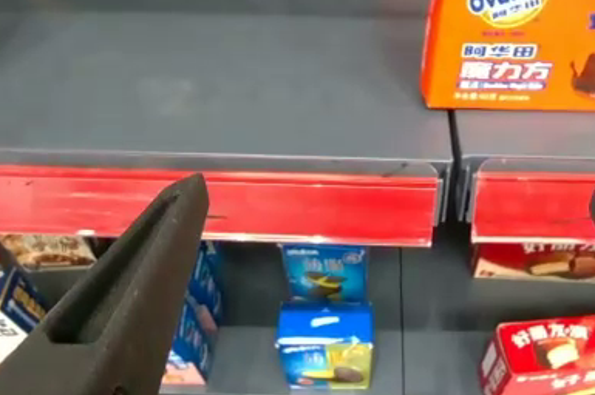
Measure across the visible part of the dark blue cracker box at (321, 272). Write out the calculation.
Physical size ≈ 9.5 cm
Endpoints: (285, 271), (364, 274)
Apparent size = √((364 − 285)² + (274 − 271)²) = 79 px
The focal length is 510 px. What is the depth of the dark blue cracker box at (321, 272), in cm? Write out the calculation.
Distance = focal length × physical size / apparent size = 510 × 9.5 / 79 = 61.3 cm
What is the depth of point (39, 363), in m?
0.071
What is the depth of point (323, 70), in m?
0.311
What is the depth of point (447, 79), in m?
0.267
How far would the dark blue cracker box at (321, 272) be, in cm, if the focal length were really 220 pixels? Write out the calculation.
Distance = focal length × physical size / apparent size = 220 × 9.5 / 79 = 26.5 cm
